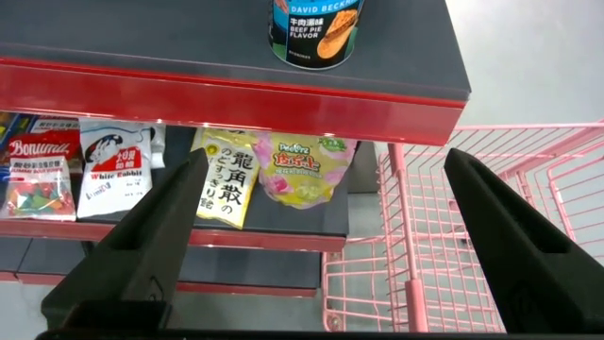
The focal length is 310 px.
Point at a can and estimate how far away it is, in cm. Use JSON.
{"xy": [313, 25], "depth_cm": 19.2}
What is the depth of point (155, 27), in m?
0.230
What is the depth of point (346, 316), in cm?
92.7
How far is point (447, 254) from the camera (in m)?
1.074
